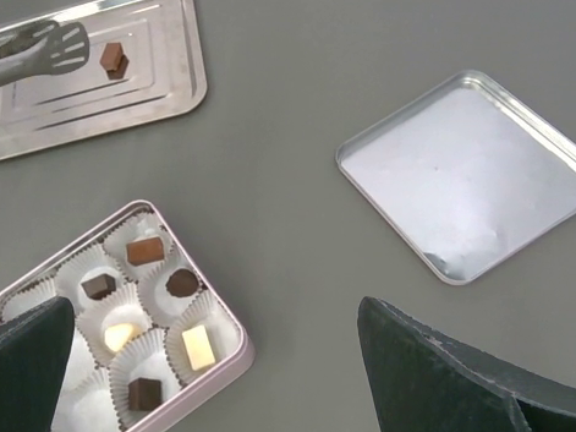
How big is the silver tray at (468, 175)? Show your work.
Real size ≈ 18.4 cm
Edge pixels: (390, 224), (546, 122)
Apparent size = √((546 − 390)² + (224 − 122)²) = 186 px
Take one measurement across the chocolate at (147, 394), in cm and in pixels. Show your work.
Real size ≈ 2.7 cm
Edge pixels: (129, 394), (160, 394)
Apparent size = 160 − 129 = 31 px
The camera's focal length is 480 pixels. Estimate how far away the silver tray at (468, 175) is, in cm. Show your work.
Distance = focal length × real size ÷ apparent size = 480 × 18.4 ÷ 186 = 47.5 cm
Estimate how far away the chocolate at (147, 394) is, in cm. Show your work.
Distance = focal length × real size ÷ apparent size = 480 × 2.7 ÷ 31 = 41.8 cm
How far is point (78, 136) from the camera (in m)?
0.581
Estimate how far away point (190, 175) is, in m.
0.529
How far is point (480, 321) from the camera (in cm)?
40.3
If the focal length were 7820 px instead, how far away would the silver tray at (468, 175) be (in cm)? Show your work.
Distance = focal length × real size ÷ apparent size = 7820 × 18.4 ÷ 186 = 773.6 cm
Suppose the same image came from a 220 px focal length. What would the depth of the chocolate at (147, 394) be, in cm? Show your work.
Distance = focal length × real size ÷ apparent size = 220 × 2.7 ÷ 31 = 19.2 cm
